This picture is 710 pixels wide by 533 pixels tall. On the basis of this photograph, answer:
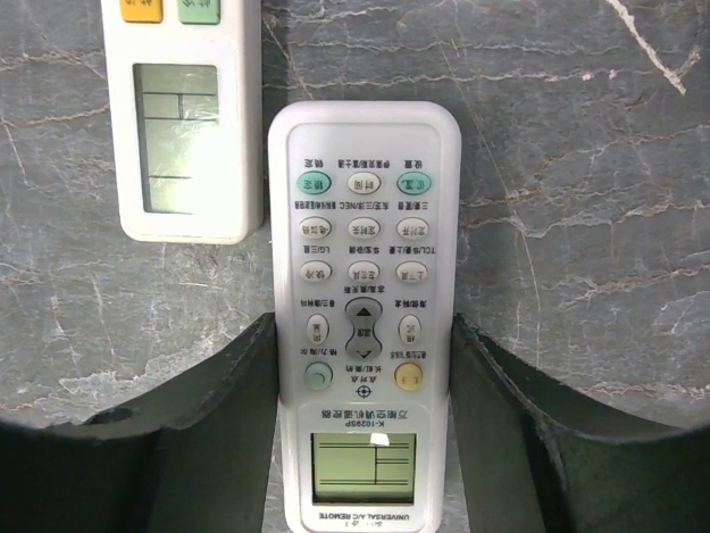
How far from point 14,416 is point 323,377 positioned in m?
0.117

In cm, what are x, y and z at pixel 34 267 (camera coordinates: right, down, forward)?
(-10.2, 0.0, 15.8)

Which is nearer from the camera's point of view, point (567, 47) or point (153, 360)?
point (567, 47)

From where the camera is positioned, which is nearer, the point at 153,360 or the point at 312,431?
the point at 312,431

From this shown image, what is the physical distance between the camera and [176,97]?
12.4 centimetres

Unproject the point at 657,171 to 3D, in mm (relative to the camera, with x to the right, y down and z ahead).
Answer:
(88, -28, 139)

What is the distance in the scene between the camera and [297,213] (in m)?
0.126

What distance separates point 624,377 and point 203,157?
5.68 inches

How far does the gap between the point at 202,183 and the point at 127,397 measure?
0.085 metres

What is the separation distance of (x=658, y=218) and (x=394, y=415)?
0.319 feet

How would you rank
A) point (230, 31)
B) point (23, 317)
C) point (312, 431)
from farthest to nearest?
point (23, 317) > point (312, 431) > point (230, 31)

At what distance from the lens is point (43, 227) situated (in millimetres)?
155

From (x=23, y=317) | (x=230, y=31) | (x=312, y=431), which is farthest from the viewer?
(x=23, y=317)

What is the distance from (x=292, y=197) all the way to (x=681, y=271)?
0.119 m

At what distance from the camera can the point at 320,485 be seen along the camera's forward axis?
14.6 centimetres

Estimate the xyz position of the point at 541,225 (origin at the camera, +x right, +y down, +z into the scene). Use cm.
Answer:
(5.6, -1.2, 14.5)

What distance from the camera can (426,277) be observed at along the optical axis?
0.129 metres

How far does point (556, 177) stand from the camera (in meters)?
0.142

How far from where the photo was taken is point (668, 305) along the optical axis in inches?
5.86

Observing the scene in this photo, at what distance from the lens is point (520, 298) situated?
151mm

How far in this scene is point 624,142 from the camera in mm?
138

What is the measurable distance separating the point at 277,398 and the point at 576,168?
10.8cm

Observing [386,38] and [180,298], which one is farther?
[180,298]
